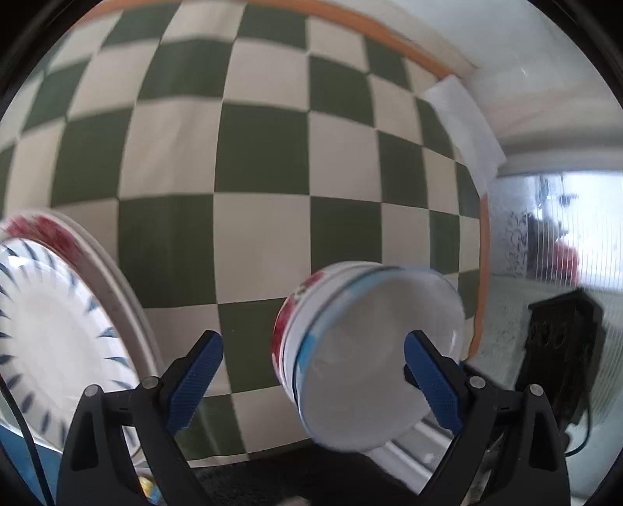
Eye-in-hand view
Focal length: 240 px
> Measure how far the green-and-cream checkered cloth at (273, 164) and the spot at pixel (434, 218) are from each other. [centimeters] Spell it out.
twenty centimetres
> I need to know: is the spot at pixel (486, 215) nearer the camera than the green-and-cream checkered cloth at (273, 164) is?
no
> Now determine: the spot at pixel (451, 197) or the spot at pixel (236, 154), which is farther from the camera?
the spot at pixel (451, 197)
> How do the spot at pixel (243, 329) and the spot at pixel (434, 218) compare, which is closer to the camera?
the spot at pixel (243, 329)
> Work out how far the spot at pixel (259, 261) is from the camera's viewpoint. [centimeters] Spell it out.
eighteen centimetres
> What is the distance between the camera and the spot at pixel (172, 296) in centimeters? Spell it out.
fifteen centimetres
